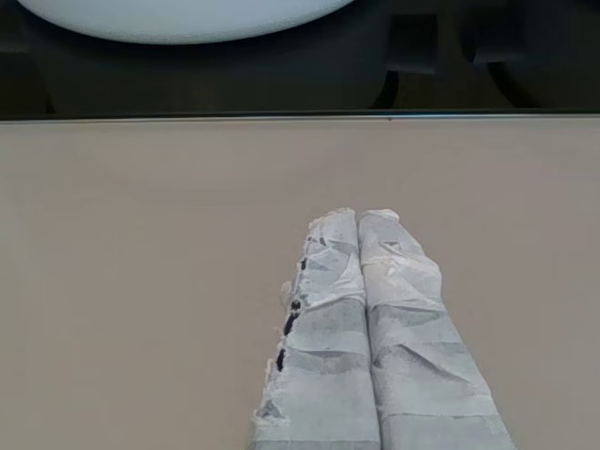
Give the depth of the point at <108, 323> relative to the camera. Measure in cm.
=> approx. 26.7 cm
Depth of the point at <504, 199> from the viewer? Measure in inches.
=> approx. 12.3 in
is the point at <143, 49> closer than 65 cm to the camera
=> yep
